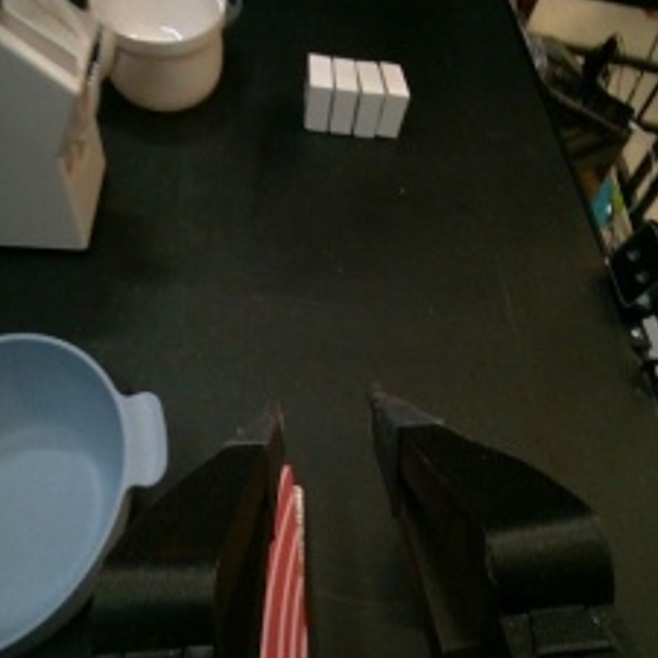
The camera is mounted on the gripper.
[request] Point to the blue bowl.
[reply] (21, 501)
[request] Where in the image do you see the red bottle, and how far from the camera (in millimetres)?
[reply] I'd need a view that shows the red bottle, and this one doesn't.
